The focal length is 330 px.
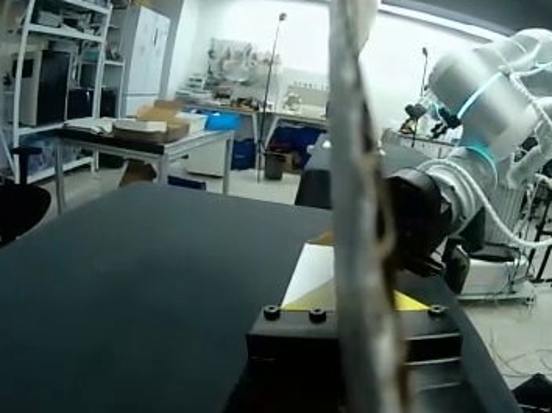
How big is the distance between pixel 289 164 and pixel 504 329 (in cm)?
324.5

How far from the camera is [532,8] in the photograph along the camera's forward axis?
10.095 ft

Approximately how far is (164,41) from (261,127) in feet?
6.002

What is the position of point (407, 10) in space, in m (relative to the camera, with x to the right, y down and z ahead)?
(1.719, -2.719, 3.673)

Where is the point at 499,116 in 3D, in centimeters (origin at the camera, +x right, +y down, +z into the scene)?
(30.7, -12.2, 36.6)

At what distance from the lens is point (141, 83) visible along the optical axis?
142.29 inches

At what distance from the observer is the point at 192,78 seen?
4553 mm

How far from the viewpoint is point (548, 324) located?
1308mm

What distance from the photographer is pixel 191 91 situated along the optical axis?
4.465 metres

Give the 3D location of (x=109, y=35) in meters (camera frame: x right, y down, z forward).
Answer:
(-2.080, -1.858, 3.127)

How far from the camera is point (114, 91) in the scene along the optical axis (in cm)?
326.9

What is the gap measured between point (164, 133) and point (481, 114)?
1.256 metres

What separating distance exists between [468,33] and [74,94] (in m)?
5.344

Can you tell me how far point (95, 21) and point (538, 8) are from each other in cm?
596.6

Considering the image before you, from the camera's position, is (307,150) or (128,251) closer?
(128,251)

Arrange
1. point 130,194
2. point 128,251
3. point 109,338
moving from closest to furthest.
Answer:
1. point 109,338
2. point 128,251
3. point 130,194

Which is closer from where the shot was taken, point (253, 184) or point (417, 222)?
point (417, 222)

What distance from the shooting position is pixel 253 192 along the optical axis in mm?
3449

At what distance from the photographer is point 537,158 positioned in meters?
1.348

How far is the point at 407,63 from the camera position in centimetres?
411.2

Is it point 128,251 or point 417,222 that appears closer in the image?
point 417,222

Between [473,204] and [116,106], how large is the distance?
3844 mm

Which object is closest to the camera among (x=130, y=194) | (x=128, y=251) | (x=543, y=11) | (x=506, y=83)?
(x=506, y=83)
